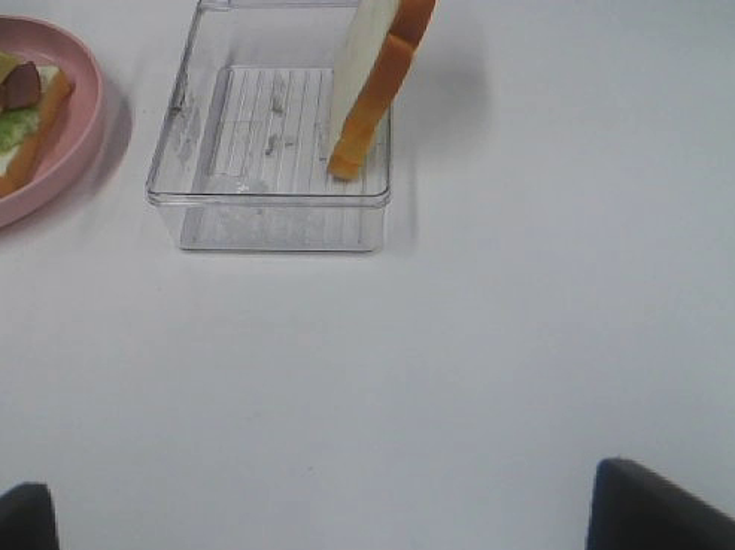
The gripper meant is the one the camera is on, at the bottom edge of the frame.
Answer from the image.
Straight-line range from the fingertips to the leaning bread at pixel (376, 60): 31.8 cm.
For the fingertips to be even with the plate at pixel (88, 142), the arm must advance 37.2 cm.
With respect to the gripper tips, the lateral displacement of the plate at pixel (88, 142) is 12.8 cm to the left.
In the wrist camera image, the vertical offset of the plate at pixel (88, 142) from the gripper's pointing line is 1.6 cm up.
